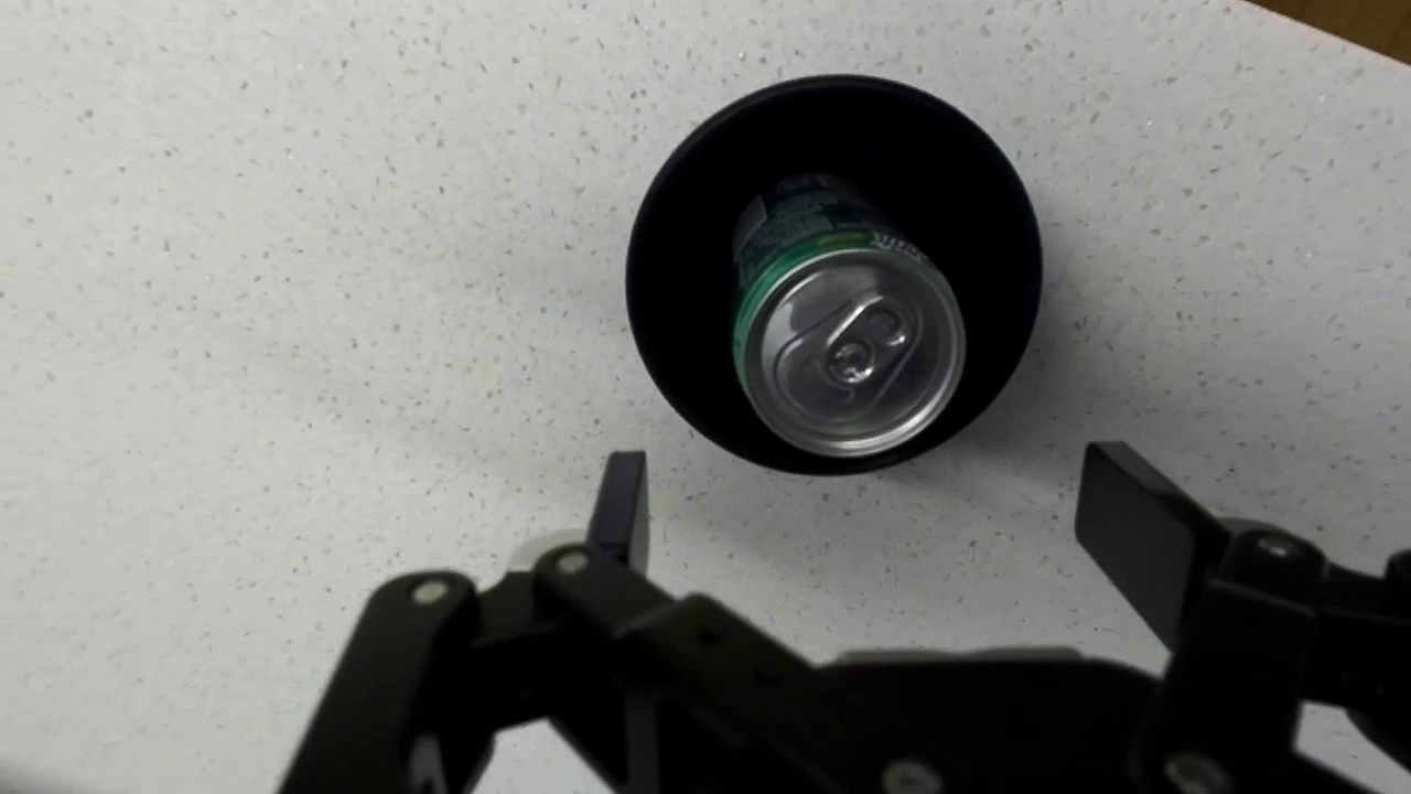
> Can you estimate how wide the round black bowl at 860,128 actually is, in meters? Tell me briefly.
About 0.123 m.
> What's the z-distance of the round black bowl at 860,128 from the camera, in meters? Tell me briefly.
0.227 m from the camera.
> Give me the depth of the can at 850,329. Give it in meters. Answer in a sentence.
That's 0.192 m.
